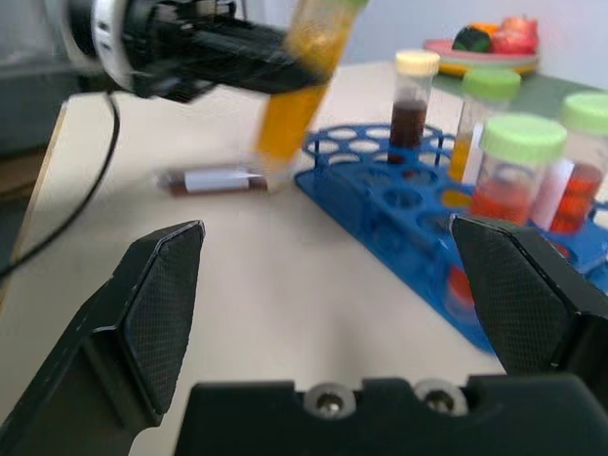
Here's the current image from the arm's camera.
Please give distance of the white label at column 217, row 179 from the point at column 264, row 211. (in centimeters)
5.3 centimeters.
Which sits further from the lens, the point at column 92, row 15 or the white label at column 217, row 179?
The white label at column 217, row 179.
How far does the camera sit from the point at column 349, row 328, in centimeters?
21.9 centimeters.
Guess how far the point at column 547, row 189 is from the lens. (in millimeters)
217 millimeters.
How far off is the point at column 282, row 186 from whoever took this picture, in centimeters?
35.5 centimeters.
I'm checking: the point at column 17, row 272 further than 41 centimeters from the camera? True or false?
False.
